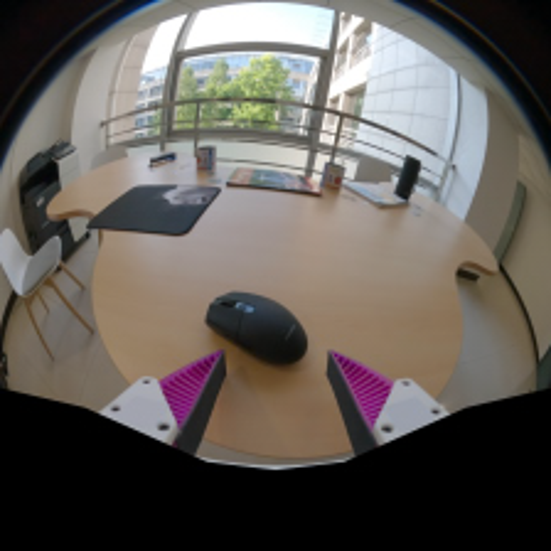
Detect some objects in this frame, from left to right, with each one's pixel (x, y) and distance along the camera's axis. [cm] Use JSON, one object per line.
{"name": "black mouse pad", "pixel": [173, 210], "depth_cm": 41.2}
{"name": "mug", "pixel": [205, 156], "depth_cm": 61.6}
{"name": "black computer mouse", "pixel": [264, 328], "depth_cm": 19.9}
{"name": "mug", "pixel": [333, 173], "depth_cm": 61.4}
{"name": "white chair", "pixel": [370, 168], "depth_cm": 138.9}
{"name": "open notebook", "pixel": [377, 195], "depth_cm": 69.4}
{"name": "black speaker", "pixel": [412, 168], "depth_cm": 70.7}

